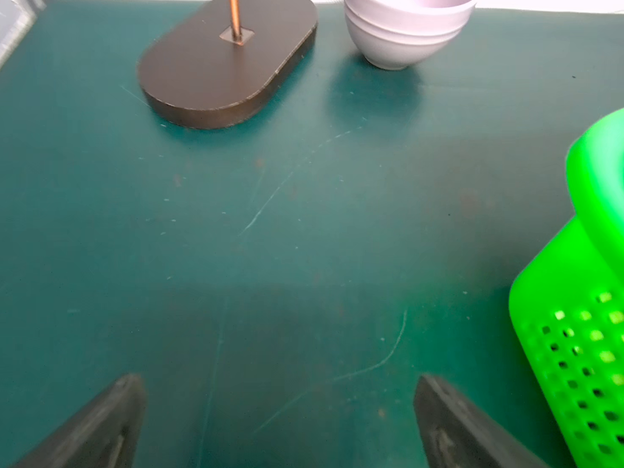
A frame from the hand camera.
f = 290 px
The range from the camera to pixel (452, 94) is 29 centimeters.
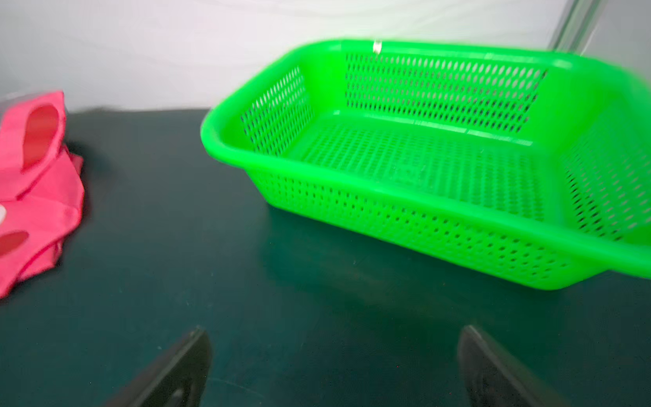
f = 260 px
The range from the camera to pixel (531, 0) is 36 centimeters.
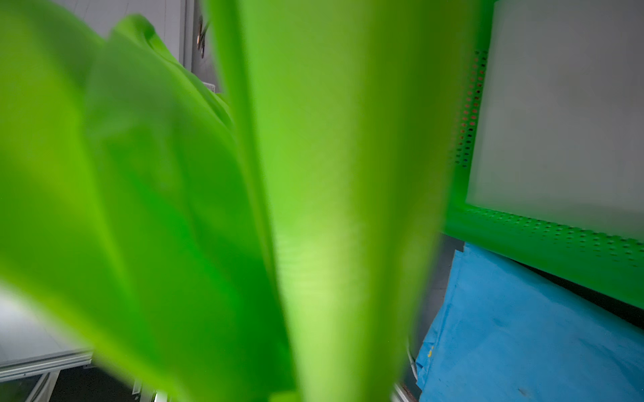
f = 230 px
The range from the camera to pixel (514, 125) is 21 centimeters.
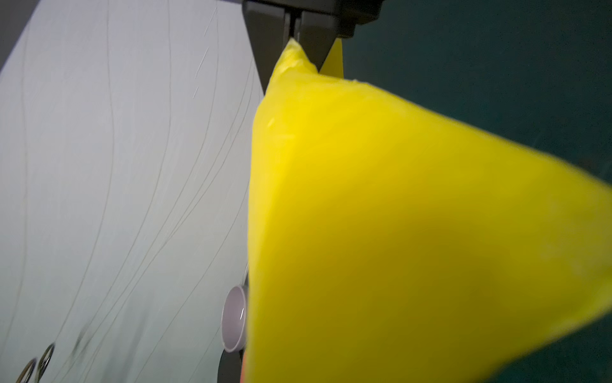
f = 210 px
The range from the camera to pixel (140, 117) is 47 centimeters.
